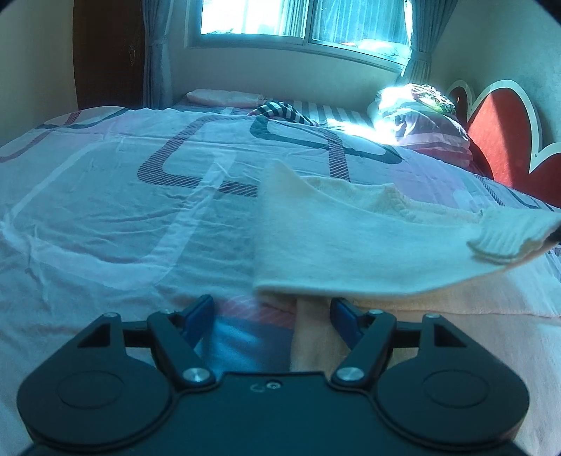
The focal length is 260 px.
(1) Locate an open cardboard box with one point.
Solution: Not in view
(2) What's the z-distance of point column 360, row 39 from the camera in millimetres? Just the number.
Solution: 1445
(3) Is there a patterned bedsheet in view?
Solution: Yep
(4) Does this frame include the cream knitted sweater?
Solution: Yep
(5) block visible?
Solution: Nope
